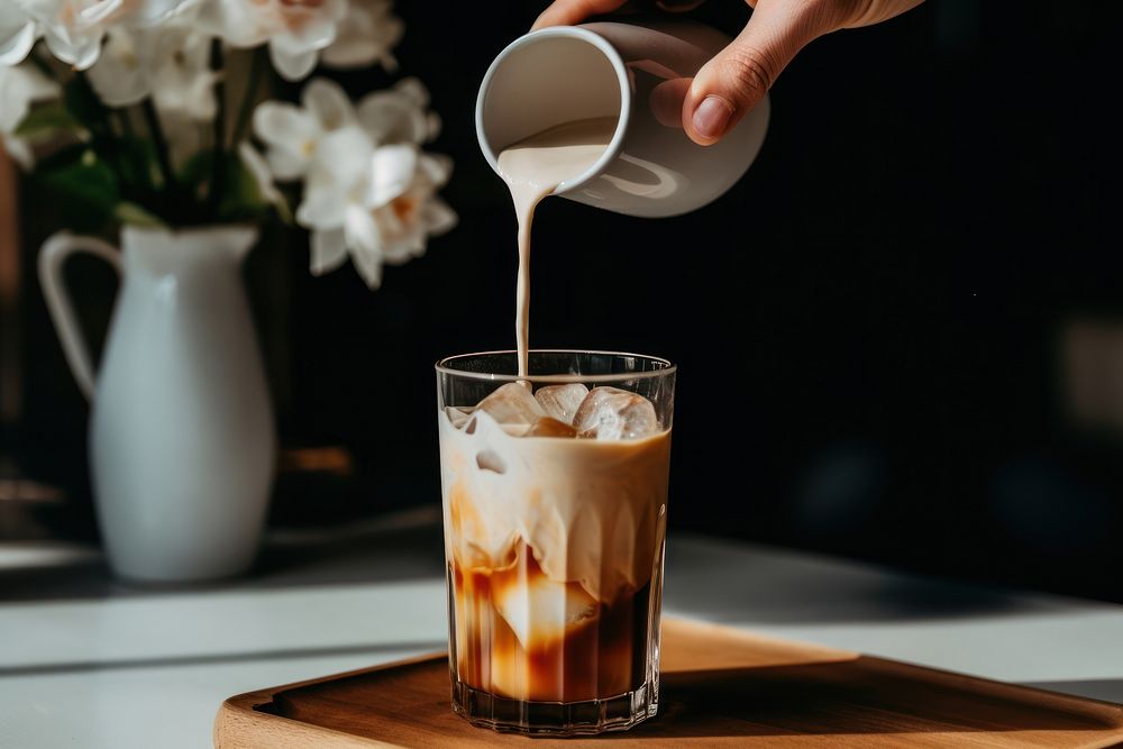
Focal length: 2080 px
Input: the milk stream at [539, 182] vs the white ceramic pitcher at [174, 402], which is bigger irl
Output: the white ceramic pitcher
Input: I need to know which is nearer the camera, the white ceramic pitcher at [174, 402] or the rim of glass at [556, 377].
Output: the rim of glass
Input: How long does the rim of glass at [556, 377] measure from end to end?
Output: 8.2 cm
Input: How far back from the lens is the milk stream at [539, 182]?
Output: 72.5 cm
